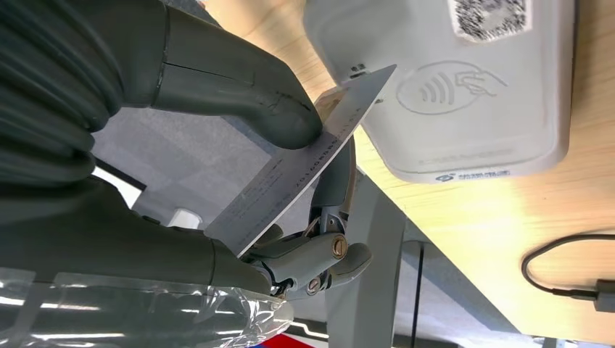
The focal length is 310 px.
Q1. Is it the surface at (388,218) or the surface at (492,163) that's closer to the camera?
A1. The surface at (492,163) sits closer.

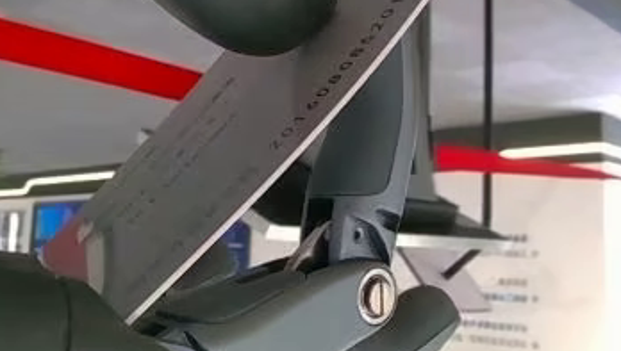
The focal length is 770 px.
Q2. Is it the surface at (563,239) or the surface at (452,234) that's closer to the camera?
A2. The surface at (452,234) sits closer.

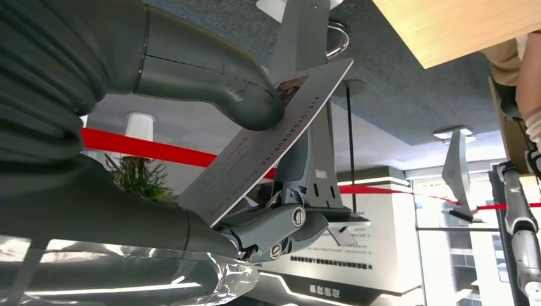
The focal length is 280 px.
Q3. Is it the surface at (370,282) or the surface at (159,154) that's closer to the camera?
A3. The surface at (159,154) sits closer.

